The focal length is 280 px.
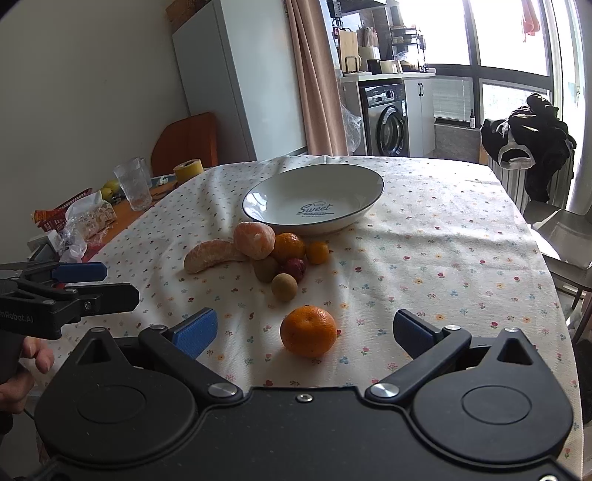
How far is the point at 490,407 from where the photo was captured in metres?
0.042

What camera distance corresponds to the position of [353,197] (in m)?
0.418

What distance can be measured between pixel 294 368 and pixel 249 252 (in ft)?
0.464

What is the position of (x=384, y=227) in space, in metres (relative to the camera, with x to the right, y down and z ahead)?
(0.105, -0.022, 0.349)

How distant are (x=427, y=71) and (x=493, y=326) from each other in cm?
288.2

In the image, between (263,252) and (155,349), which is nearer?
(155,349)

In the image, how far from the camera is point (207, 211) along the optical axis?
0.488m

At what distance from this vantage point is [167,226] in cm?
47.3

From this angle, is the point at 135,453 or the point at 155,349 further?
the point at 155,349

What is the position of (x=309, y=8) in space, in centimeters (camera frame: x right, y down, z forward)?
(3.0, -119.5, 101.4)

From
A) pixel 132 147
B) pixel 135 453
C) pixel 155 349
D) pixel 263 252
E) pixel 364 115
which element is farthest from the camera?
pixel 364 115

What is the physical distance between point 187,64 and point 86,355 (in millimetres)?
1570

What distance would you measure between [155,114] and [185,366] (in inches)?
62.67

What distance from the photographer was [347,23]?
6.843ft

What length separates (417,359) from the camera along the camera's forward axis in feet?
0.228

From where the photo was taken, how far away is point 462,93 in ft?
6.976

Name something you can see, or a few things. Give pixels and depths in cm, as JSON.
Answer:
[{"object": "dimpled round mandarin", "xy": [308, 330], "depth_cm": 19.7}, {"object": "glossy white plate", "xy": [258, 192], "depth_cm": 43.3}, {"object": "clustered fruits", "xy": [273, 255], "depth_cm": 29.8}, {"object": "bench", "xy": [444, 236], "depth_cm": 30.7}]

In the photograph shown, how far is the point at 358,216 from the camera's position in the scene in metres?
0.330
